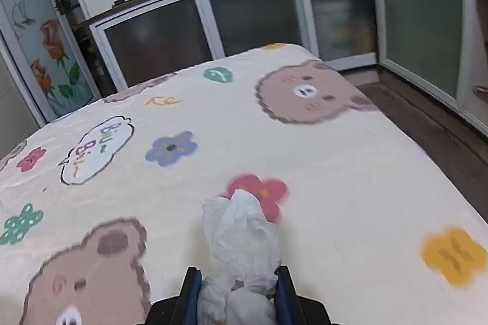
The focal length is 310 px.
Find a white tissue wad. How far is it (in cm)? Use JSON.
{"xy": [237, 321], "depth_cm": 10.1}
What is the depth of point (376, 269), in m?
0.23
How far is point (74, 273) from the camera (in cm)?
29.6
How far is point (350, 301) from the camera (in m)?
0.21
